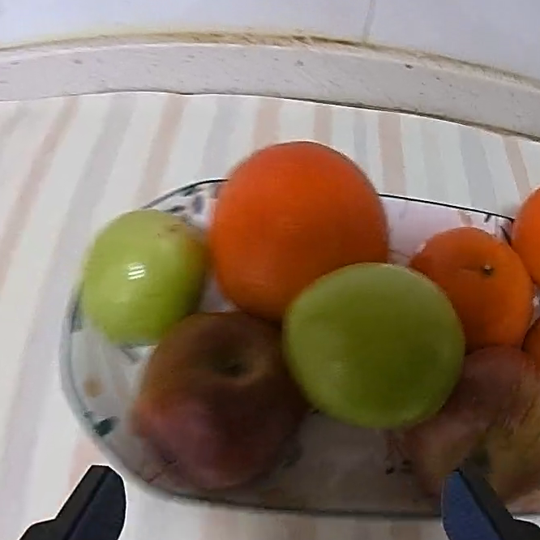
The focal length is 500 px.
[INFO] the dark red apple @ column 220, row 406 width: 0.056 m
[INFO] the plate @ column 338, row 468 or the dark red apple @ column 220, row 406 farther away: the plate
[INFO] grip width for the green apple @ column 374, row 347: 0.058 m
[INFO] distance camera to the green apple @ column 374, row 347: 0.140 m
